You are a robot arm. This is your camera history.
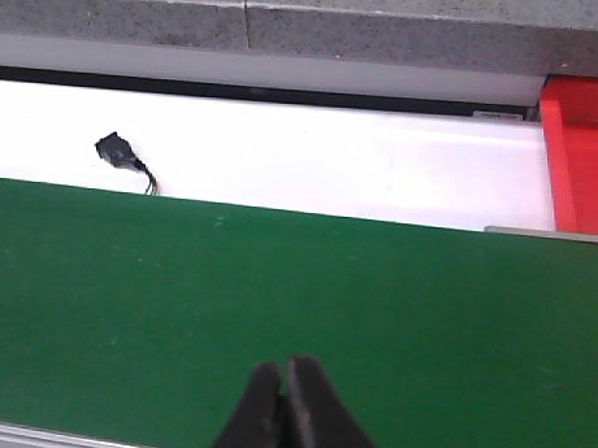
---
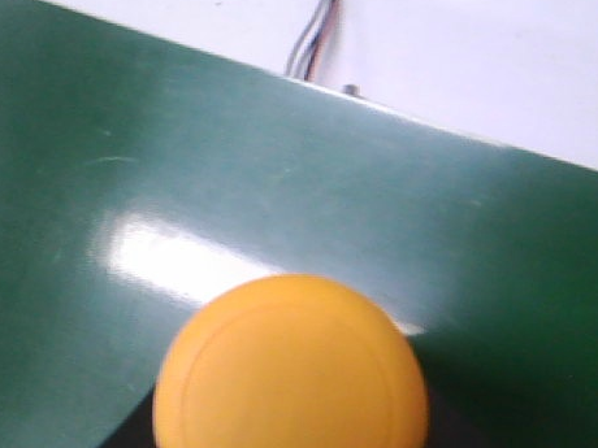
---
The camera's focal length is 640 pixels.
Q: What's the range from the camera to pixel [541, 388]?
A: 17.6cm.
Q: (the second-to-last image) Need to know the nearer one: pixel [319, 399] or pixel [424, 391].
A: Pixel [319, 399].
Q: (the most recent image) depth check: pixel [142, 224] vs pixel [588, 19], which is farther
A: Pixel [588, 19].
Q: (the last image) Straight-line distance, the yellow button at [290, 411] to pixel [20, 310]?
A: 15.4cm.
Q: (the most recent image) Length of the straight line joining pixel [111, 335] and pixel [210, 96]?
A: 8.2cm.
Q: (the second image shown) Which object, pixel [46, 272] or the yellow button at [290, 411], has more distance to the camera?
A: Pixel [46, 272].
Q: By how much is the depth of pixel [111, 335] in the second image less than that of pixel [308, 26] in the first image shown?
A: 26.6cm.
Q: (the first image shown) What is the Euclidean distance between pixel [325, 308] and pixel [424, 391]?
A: 6.4cm.
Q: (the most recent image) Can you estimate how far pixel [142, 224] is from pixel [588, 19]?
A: 19.8cm.
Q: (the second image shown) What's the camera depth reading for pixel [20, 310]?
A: 20.4cm.
